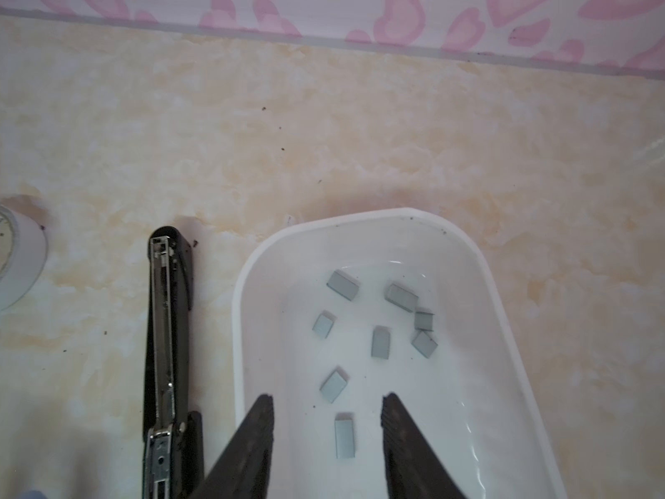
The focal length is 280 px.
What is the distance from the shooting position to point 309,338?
0.22 metres

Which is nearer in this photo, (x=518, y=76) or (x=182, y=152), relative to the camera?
(x=182, y=152)

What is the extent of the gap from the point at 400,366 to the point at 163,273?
7.76 inches

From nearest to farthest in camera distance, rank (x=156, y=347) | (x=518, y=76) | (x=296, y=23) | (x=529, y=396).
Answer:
(x=529, y=396), (x=156, y=347), (x=518, y=76), (x=296, y=23)

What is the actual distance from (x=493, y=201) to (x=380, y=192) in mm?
106

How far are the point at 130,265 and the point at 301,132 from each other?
0.664 feet

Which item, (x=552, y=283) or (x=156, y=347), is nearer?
(x=156, y=347)

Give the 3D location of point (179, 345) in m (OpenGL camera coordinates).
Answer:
(-0.113, -0.066, -0.202)

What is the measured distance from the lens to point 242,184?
0.897 feet

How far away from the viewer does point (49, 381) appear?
217 millimetres

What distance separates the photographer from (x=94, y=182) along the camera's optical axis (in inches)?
10.74

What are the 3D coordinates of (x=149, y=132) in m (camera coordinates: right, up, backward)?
(-0.195, 0.117, -0.293)

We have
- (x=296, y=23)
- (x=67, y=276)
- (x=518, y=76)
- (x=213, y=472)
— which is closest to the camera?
(x=213, y=472)

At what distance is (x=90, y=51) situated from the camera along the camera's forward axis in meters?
0.33

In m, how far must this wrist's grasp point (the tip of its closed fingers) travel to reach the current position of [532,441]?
0.13

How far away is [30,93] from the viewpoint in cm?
30.9

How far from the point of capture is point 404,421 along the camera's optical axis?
0.255 ft

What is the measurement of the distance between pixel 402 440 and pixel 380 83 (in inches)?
12.94

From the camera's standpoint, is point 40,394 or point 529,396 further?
point 40,394

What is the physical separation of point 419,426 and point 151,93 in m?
0.41

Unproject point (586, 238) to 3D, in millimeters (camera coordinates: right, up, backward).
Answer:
(228, 10, -258)

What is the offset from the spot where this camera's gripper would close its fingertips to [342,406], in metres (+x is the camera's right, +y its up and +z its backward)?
(0.011, -0.059, -0.115)

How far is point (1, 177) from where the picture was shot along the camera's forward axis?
274mm

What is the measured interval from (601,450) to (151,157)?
1.470ft

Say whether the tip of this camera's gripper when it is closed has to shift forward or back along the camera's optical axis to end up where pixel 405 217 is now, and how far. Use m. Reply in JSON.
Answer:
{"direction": "forward", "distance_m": 0.096}

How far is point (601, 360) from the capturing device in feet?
0.74

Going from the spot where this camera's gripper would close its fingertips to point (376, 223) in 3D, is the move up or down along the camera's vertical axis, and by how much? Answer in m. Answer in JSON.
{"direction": "up", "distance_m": 0.067}
